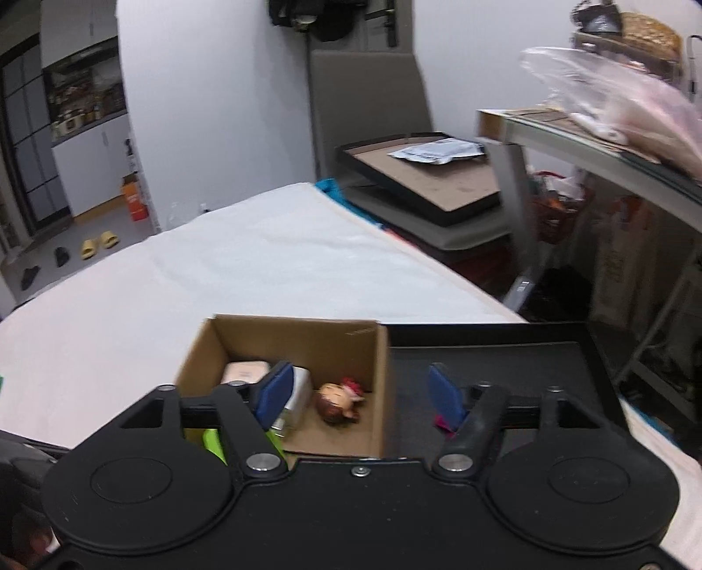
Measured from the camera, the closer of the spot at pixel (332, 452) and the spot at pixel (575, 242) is the spot at pixel (332, 452).
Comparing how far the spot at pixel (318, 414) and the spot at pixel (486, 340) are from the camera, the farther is the spot at pixel (486, 340).
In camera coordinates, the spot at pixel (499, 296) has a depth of 761 mm.
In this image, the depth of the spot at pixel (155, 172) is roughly 1253 mm.
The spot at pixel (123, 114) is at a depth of 1757 mm.
